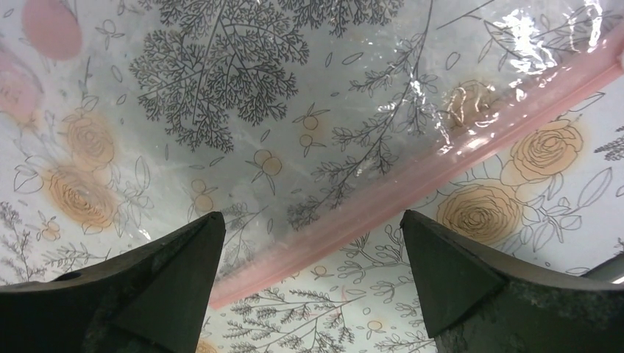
3D distance between the point at (51,212) and the point at (318,60) (inches): 7.5
camera-to-point at (425,56) distance (inches): 4.9
the point at (65,117) camera distance (inches): 6.4
depth of the point at (488,97) (inches): 5.1
farther from camera (the point at (199,156) vs the point at (318,60)): point at (199,156)
